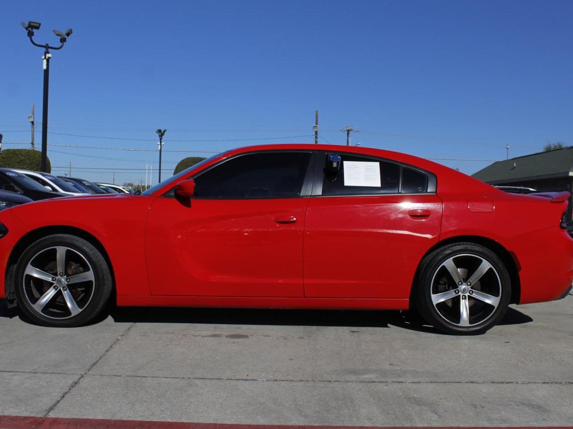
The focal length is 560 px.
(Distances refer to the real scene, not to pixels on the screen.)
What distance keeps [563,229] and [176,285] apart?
10.6 ft

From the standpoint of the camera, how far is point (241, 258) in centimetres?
443

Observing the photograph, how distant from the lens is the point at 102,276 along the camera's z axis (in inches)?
176

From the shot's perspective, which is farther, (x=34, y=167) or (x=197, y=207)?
(x=34, y=167)

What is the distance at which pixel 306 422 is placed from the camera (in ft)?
9.64

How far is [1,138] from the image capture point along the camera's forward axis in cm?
2682

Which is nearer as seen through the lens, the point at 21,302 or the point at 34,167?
the point at 21,302

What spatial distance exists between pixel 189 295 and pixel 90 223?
100 cm

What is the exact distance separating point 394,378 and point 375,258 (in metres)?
1.11

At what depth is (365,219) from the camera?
4469 millimetres

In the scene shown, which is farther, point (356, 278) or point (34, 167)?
point (34, 167)

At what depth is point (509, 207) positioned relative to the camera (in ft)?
15.1

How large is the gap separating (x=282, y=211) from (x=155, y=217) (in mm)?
1021

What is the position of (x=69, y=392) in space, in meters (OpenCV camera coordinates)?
(-1.28, 1.05, 3.24)

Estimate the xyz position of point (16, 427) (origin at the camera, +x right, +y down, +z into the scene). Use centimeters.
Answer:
(-137, 108, 279)

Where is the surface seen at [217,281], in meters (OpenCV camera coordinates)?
(-0.55, 0.54, 4.44)

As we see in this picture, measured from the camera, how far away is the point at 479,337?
4.66 m

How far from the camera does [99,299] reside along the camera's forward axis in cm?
450

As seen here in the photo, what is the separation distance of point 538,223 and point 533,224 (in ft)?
0.15

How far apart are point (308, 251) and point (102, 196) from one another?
1.83 meters

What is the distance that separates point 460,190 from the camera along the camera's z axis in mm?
4657
